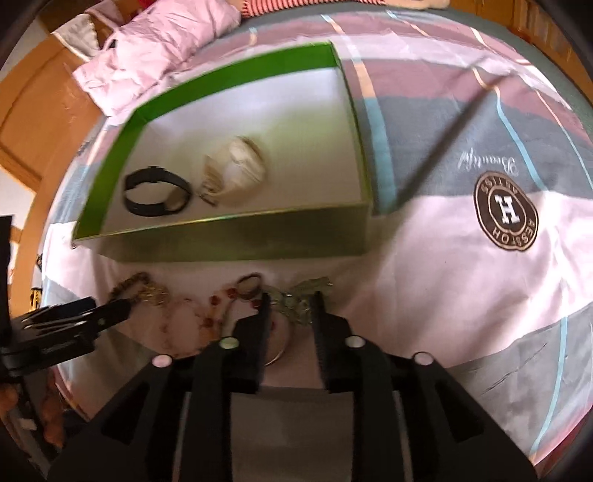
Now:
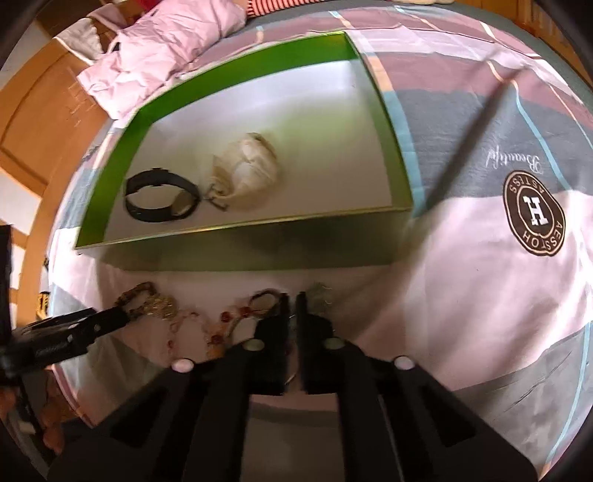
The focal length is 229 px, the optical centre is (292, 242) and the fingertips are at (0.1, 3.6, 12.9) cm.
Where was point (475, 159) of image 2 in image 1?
[447, 161]
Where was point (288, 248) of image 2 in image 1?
[271, 240]
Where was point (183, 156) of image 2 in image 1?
[177, 155]
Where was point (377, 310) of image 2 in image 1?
[350, 296]
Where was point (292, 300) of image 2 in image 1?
[275, 285]
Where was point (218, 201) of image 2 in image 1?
[209, 198]
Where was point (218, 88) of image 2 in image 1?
[211, 91]
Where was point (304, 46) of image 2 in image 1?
[291, 55]
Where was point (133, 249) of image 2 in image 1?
[129, 241]
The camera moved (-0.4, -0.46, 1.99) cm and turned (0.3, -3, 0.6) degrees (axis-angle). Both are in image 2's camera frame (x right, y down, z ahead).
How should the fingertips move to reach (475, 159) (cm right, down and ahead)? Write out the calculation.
Match in image 1: (447, 161)
Lens distortion: too large to triangulate
Depth: about 12.7 cm
Right of the camera: about 14.3 cm
Down from the camera: about -6.5 cm
From the fingertips = (right, down, depth) - fingertips = (14.3, -6.5, 12.7) - (0.1, 3.6, 12.9) = (14.2, -10.1, -0.2) cm
Between the fingers? no
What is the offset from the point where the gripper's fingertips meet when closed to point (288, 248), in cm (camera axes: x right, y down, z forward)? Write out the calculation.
Match in image 1: (271, 240)
Lens distortion: small
Corrected for the turn = (271, 240) rotated by (-0.3, 3, -0.6) degrees = (283, 241)
Shift in y = 241 - 248 = -7 px, too small to triangulate
Depth: about 11.7 cm
Right of the camera = (x - centre x) * depth / focal length = (288 - 292) * 11.7 / 229 = -0.2 cm
Down from the camera = (y - centre y) * depth / focal length = (248 - 242) * 11.7 / 229 = 0.3 cm
From the fingertips = (right, down, depth) - fingertips = (-0.2, 0.3, 11.7) - (0.1, 3.6, 12.9) = (-0.3, -3.3, -1.2) cm
Between the fingers? no
